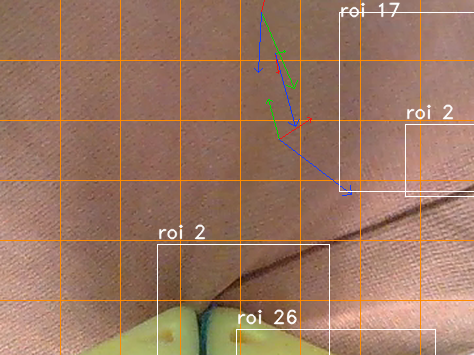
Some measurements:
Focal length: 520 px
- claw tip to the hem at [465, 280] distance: 0.045 metres
